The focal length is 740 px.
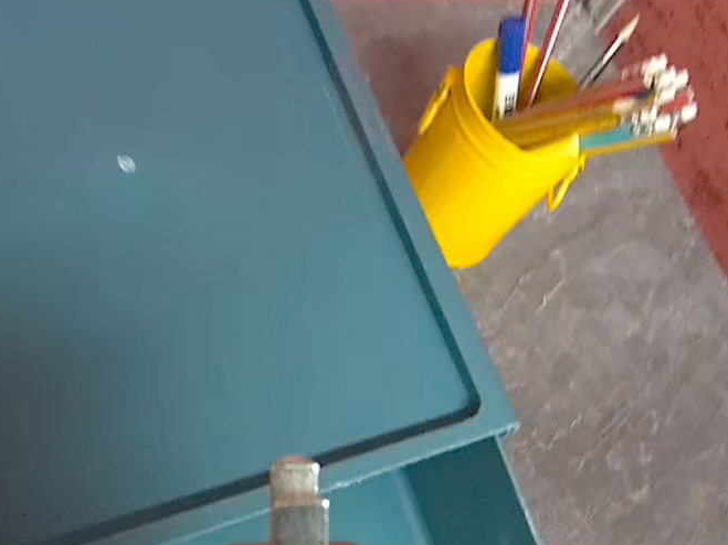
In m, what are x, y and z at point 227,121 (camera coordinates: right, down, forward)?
(-0.044, -0.044, 0.238)

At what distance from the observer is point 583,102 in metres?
0.46

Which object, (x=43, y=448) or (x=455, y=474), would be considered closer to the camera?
(x=43, y=448)

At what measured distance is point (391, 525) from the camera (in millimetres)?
269

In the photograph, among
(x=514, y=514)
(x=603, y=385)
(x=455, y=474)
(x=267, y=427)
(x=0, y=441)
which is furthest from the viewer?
(x=603, y=385)

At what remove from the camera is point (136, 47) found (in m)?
0.24

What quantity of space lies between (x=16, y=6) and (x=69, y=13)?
0.050 feet

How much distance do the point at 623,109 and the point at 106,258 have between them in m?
0.33

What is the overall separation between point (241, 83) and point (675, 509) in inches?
17.52

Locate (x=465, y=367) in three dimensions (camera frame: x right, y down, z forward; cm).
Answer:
(3.0, 2.8, 22.7)

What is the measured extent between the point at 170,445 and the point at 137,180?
75 millimetres

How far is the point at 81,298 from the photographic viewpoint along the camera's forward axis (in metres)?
0.19

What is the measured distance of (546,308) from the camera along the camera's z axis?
22.60 inches

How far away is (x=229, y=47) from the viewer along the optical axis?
252 millimetres

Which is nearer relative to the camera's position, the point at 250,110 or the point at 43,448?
the point at 43,448

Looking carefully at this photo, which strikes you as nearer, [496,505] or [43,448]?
[43,448]

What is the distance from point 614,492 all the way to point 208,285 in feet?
1.33

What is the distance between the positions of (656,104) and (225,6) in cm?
27.1

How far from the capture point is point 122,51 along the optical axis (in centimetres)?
23.4

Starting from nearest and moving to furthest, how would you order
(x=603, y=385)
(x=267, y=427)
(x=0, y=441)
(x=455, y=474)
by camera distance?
(x=0, y=441) → (x=267, y=427) → (x=455, y=474) → (x=603, y=385)

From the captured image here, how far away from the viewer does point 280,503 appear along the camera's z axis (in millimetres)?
90

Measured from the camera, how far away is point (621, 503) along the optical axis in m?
0.52

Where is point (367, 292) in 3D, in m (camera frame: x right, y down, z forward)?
(0.000, 0.007, 0.229)
